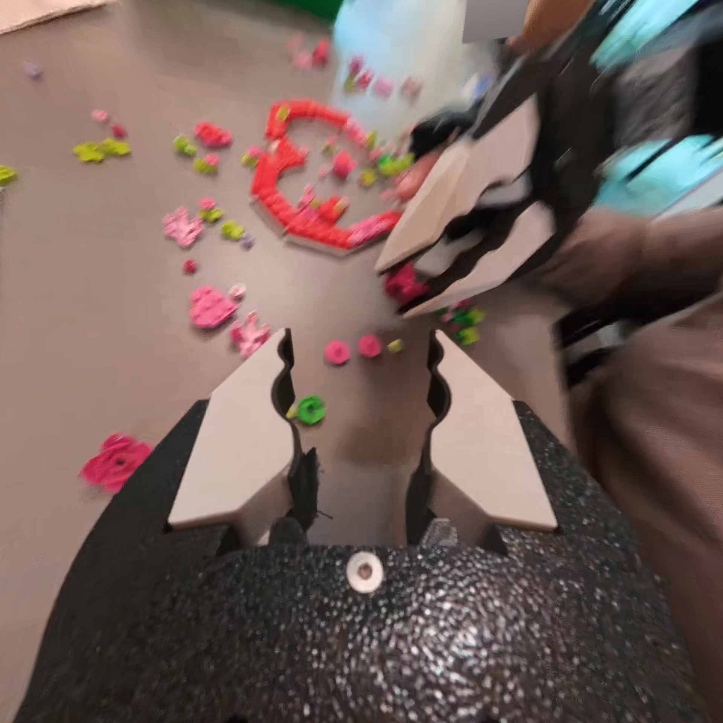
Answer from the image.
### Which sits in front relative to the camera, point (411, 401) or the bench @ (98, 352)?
The bench @ (98, 352), by the look of it.

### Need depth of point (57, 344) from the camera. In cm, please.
About 14.6cm.

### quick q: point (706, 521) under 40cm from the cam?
Yes

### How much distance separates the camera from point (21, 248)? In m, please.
About 0.160m.

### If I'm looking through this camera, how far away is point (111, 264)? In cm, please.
Somewhere near 17.3cm.

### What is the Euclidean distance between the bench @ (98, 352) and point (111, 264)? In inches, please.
Roughly 2.2in.

